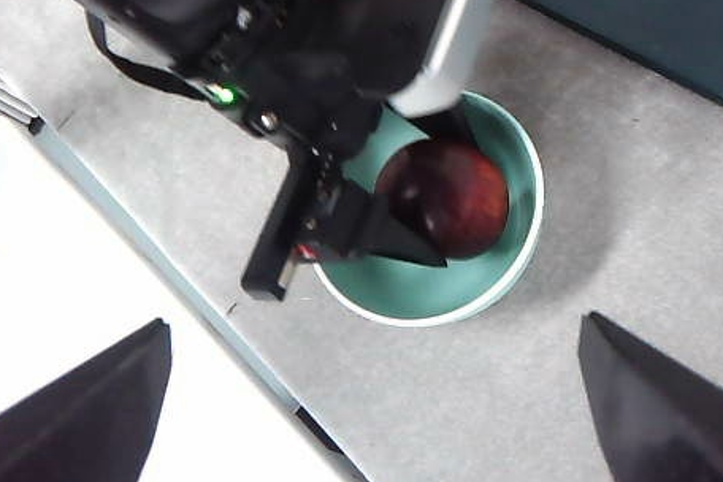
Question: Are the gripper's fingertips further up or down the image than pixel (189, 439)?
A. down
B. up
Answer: B. up

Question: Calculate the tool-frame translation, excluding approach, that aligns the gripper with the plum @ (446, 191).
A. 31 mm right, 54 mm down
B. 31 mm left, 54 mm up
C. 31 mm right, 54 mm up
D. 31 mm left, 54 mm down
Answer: A. 31 mm right, 54 mm down

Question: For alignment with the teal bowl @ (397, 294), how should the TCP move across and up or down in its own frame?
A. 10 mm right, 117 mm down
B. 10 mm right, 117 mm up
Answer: A. 10 mm right, 117 mm down

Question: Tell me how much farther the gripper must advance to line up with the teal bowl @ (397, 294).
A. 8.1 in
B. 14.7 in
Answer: A. 8.1 in

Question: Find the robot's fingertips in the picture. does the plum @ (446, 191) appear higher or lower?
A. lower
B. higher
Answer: B. higher

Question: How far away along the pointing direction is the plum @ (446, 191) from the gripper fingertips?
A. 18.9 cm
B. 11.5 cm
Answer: A. 18.9 cm

